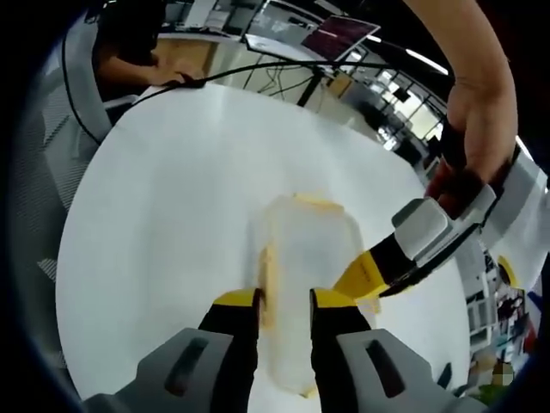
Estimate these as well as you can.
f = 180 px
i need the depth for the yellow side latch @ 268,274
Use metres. 0.193 m.
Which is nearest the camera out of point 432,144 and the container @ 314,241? The closer one is the container @ 314,241.
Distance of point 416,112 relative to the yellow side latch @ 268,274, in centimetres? Best guess: 581.2 cm.
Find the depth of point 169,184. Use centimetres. Looks like 19.6 cm.
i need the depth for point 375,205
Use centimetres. About 37.2 cm from the camera.
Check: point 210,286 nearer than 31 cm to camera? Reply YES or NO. YES
